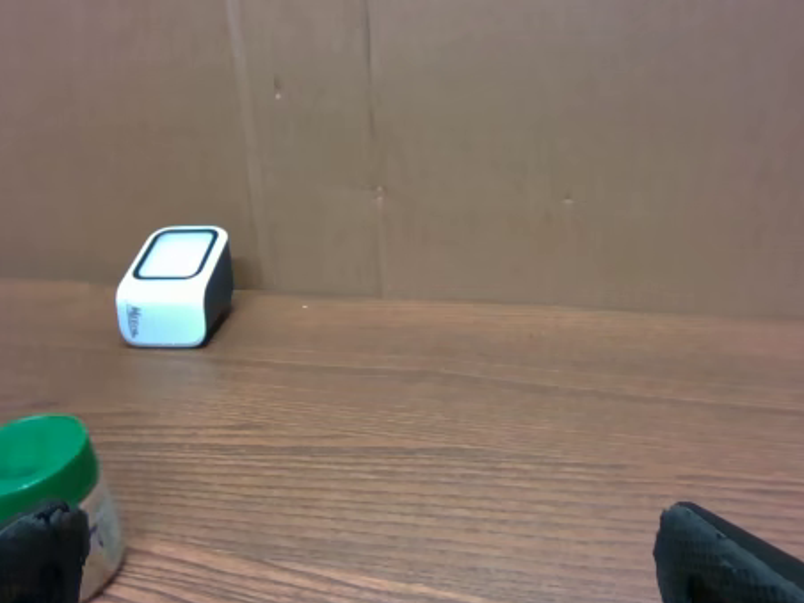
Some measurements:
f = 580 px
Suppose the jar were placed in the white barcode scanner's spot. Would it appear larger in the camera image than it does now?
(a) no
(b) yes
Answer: a
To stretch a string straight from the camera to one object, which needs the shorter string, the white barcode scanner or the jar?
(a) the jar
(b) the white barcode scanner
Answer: a
